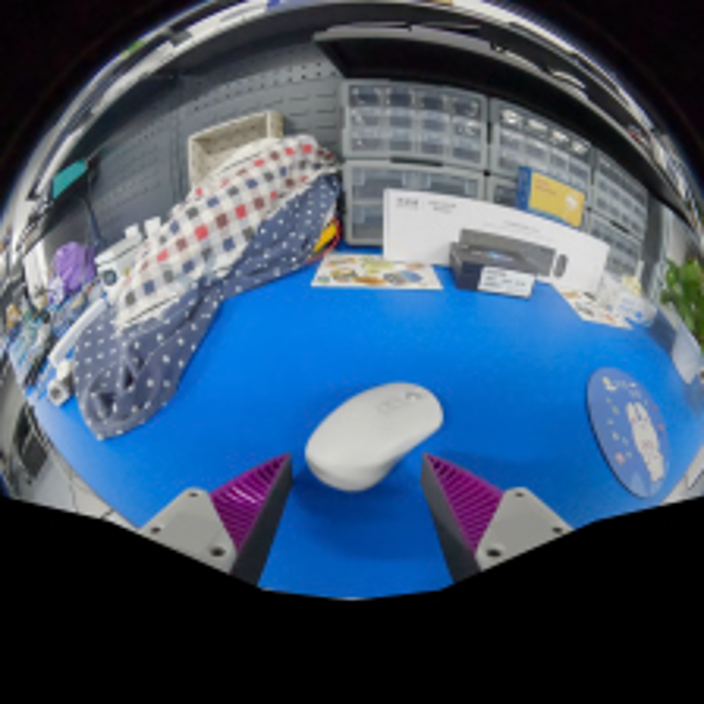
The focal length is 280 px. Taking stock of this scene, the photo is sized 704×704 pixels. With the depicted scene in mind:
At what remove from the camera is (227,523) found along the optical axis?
0.262 feet

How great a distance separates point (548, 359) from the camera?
286 mm

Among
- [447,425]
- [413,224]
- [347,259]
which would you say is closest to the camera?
[447,425]

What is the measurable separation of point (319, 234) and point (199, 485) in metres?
0.441

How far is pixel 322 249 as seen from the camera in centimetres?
51.6

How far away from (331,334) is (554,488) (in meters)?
0.293

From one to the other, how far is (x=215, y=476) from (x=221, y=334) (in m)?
0.201

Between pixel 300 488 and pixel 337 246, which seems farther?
pixel 337 246

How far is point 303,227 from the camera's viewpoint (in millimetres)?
428

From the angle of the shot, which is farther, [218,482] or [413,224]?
[413,224]

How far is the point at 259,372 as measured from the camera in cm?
27.9

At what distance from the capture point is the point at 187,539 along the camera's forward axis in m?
0.062

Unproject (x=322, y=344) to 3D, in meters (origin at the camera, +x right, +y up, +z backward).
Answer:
(-0.035, 0.008, -0.315)

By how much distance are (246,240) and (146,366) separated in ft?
0.824

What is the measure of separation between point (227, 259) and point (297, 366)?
0.221 meters

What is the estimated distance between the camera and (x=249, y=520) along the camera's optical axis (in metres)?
0.087

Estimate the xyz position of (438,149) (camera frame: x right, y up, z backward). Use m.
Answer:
(0.164, 0.386, -0.400)

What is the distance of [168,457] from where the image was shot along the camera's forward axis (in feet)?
0.632

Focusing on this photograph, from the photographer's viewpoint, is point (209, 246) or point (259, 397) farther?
point (209, 246)

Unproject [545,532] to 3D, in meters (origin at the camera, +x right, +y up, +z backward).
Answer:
(0.064, -0.061, -0.057)

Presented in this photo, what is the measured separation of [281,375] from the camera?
0.275m

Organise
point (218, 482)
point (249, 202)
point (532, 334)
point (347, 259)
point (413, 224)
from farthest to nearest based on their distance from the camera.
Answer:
point (347, 259), point (413, 224), point (249, 202), point (532, 334), point (218, 482)

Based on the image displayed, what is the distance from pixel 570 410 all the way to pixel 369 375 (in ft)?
0.759
